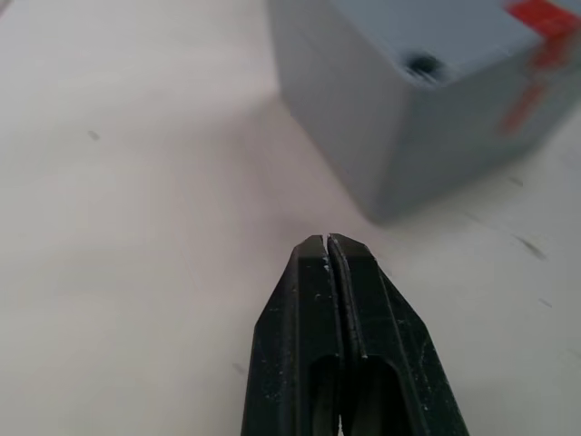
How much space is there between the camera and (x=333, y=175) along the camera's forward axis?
0.406 ft

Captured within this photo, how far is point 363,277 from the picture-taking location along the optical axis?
6.7 centimetres

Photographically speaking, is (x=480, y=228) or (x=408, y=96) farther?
(x=480, y=228)

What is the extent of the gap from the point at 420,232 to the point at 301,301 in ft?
0.182

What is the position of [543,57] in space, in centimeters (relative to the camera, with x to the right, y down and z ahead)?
(5.6, -3.5, 7.8)

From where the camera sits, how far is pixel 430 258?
0.101m

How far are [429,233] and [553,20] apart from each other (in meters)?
0.058

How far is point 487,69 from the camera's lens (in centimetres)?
7.2

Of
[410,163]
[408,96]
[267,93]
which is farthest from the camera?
[267,93]

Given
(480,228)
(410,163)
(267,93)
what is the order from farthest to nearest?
(267,93)
(480,228)
(410,163)

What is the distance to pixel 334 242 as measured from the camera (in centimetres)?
8.0

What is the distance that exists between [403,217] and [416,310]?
2.7 cm

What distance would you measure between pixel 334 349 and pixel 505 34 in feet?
0.253

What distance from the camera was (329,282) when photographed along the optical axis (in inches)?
2.68

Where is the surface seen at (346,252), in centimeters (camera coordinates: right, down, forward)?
(1.2, 0.7, 7.4)

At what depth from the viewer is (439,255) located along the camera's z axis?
10.4 cm

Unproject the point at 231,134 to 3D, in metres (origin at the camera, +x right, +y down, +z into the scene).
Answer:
(-0.022, -0.031, 0.134)

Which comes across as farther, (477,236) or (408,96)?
(477,236)

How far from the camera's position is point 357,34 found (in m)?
0.074

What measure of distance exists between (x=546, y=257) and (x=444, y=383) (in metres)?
0.076

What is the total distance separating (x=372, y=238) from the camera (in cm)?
10.0

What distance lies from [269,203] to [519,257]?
7.9 centimetres

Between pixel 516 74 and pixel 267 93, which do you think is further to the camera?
pixel 267 93
